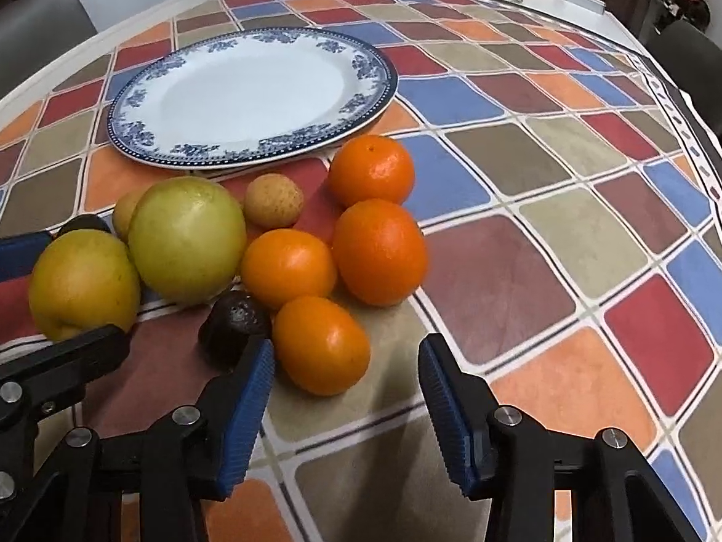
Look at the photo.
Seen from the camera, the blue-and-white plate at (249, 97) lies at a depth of 257 millimeters.
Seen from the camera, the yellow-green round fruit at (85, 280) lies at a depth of 110 millimeters.
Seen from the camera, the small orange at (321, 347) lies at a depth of 116 millimeters.
